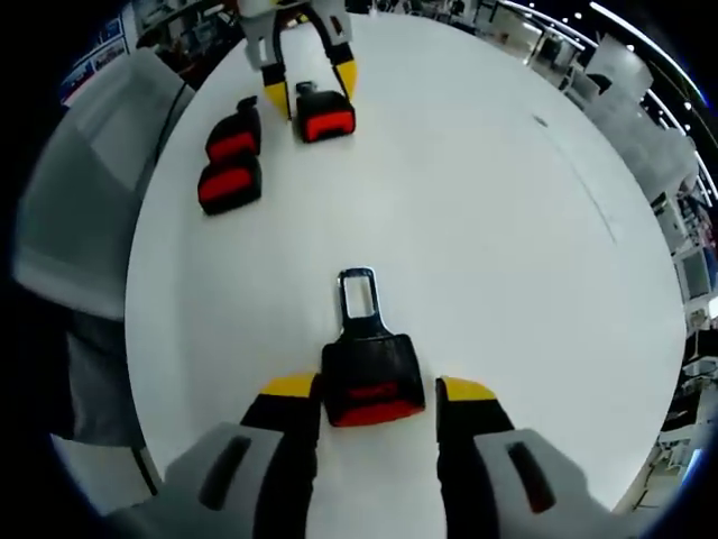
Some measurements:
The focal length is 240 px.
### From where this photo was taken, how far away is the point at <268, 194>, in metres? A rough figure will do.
0.18 metres

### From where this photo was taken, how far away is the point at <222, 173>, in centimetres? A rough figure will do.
14 centimetres

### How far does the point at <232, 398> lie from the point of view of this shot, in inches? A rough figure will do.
5 inches

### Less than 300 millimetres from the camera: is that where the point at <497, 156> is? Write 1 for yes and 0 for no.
1

